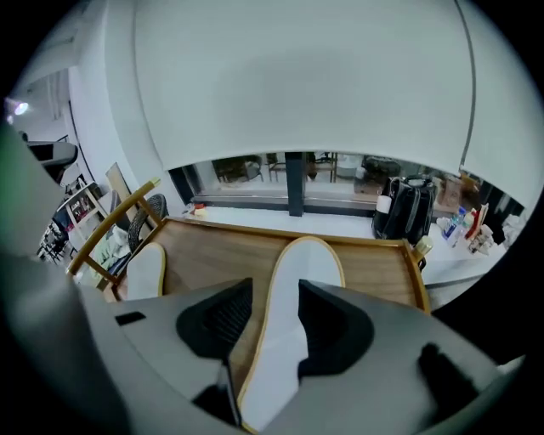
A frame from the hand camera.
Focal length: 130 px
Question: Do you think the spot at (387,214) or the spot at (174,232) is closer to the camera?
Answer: The spot at (174,232).

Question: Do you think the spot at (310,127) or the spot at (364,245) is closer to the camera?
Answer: The spot at (364,245).

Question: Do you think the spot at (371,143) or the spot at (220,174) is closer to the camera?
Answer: The spot at (371,143).

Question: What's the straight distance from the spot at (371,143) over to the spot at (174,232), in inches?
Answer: About 28.5 inches.

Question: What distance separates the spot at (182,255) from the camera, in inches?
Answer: About 10.1 inches.

